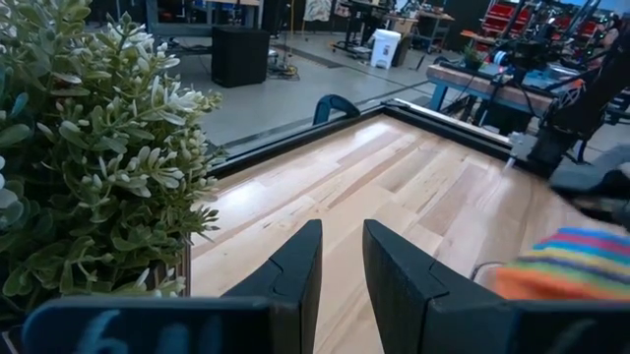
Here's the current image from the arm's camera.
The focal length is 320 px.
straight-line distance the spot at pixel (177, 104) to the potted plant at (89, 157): 37 millimetres.
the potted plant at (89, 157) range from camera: 114 millimetres.
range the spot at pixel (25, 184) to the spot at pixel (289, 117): 2966 millimetres.
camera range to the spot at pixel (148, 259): 119 millimetres.
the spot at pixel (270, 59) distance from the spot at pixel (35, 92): 4488 millimetres.
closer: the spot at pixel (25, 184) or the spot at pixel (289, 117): The spot at pixel (25, 184).
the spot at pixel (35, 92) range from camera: 110 millimetres.
